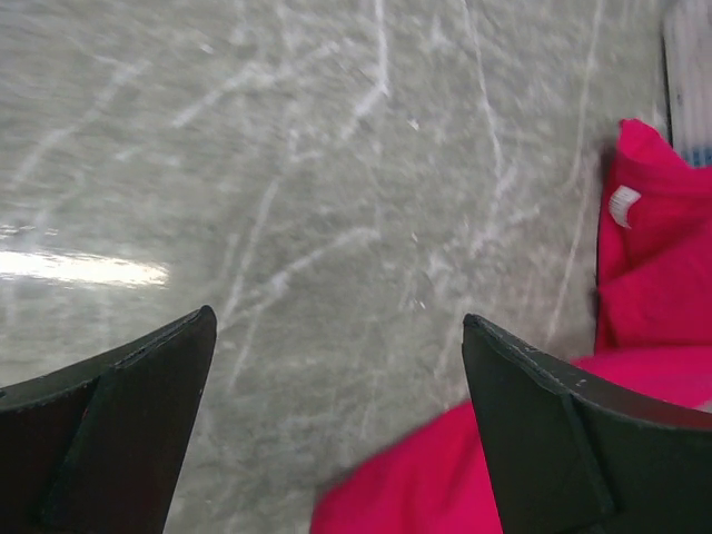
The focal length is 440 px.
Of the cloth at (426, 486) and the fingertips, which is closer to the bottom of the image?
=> the cloth at (426, 486)
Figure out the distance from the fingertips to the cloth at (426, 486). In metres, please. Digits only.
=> 0.224
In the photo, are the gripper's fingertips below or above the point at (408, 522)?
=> above
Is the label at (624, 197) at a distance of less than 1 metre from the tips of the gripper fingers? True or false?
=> true
